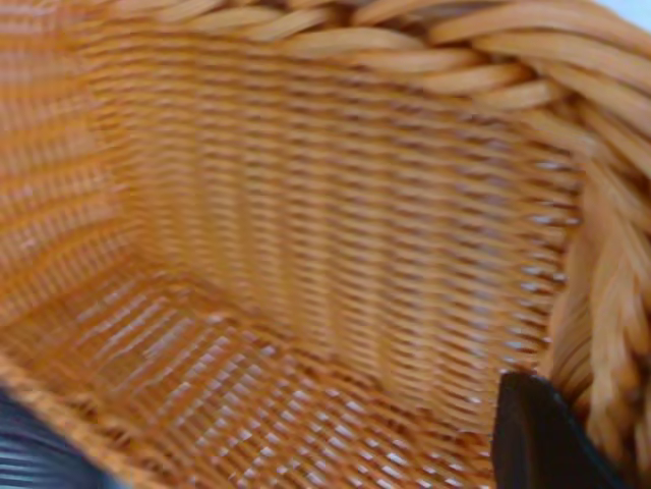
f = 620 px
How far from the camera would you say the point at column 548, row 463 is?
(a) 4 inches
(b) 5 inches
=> a
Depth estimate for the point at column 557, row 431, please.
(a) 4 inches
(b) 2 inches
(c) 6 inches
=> a
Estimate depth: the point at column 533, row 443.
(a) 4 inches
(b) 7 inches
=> a
